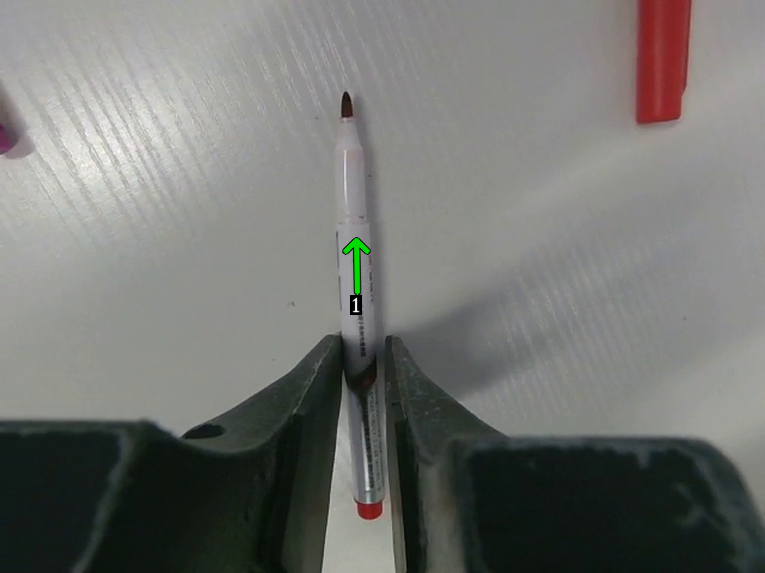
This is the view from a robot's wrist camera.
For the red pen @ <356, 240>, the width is 0.010 metres.
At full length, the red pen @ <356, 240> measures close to 0.139 metres.
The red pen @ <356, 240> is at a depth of 0.139 metres.
